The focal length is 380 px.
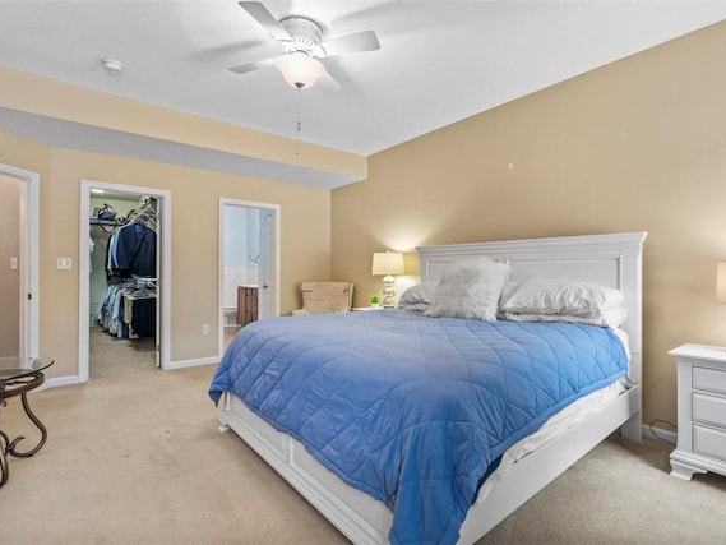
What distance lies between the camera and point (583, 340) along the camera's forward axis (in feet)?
6.89

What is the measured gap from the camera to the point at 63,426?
271cm

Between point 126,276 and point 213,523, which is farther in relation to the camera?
point 126,276

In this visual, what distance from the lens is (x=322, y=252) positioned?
557cm

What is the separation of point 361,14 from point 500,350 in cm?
205

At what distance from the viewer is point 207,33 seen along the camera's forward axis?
2.41 m

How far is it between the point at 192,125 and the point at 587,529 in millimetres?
4128

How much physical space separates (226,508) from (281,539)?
37cm

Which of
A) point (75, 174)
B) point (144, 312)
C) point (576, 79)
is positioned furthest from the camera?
point (144, 312)

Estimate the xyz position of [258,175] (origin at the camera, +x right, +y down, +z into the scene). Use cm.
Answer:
(-131, -122, 477)

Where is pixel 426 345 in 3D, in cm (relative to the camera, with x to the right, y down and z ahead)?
(31, 35, 181)

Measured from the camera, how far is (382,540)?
136 cm

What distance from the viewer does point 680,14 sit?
2.27 metres

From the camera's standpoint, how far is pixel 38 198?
3.53 meters

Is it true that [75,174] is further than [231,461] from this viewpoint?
Yes

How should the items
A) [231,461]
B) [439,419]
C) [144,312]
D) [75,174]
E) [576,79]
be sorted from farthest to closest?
[144,312] → [75,174] → [576,79] → [231,461] → [439,419]

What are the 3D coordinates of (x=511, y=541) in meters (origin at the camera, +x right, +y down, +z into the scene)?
(0.62, 1.12, 1.58)

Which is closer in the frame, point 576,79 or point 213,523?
point 213,523

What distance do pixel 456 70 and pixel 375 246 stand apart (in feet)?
7.88

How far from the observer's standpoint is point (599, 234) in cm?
285

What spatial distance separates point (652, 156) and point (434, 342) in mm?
2117

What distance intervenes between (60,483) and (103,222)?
212 inches

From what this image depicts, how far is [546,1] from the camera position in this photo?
7.02 feet
